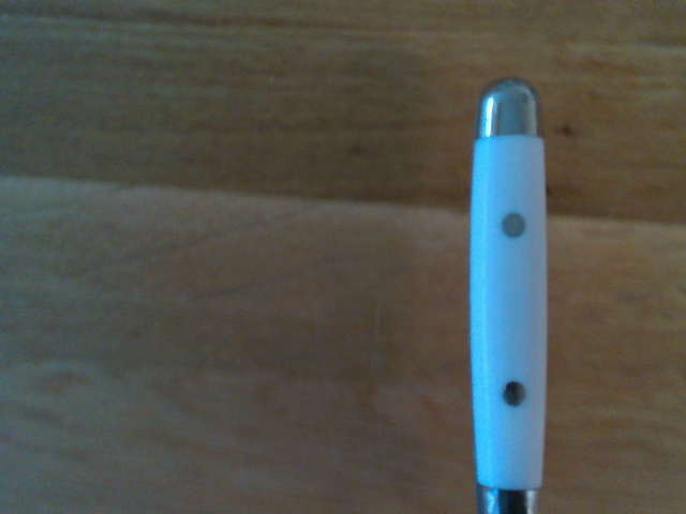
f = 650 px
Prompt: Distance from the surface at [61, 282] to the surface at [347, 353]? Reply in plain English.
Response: Around 3 inches, point to point.

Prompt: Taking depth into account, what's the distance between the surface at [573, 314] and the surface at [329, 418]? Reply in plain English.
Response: My estimate is 3 inches.

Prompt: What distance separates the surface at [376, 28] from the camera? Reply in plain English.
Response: About 7 inches.

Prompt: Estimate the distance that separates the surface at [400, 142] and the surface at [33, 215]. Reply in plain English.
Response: Around 4 inches, point to point.

